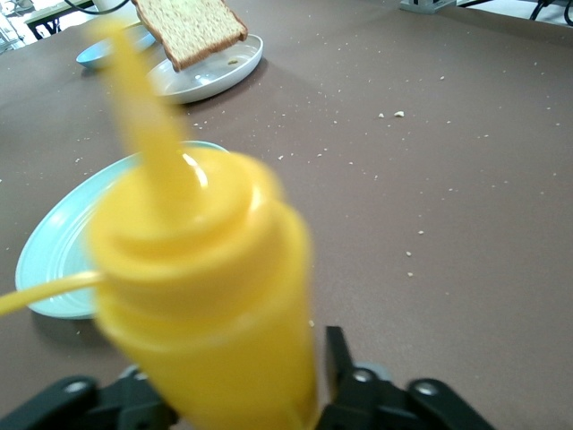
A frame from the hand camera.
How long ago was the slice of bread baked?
I can't tell from the photo when the bread was baked.
is the spot at (x=500, y=191) closer than 0.11m to the camera
no
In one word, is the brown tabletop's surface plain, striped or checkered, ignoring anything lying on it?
Plain
Given the spot at (x=494, y=202) and the bottle near (x=205, y=296), return the one closer to the camera. Reply in plain English.
Of the bottle near (x=205, y=296) and the spot at (x=494, y=202), the one nearer the lens is the bottle near (x=205, y=296).
Quick sanity check: the spot at (x=532, y=159) more than 0.5m out from the camera?
no
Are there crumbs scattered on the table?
Yes, small pale crumbs are scattered across the table.
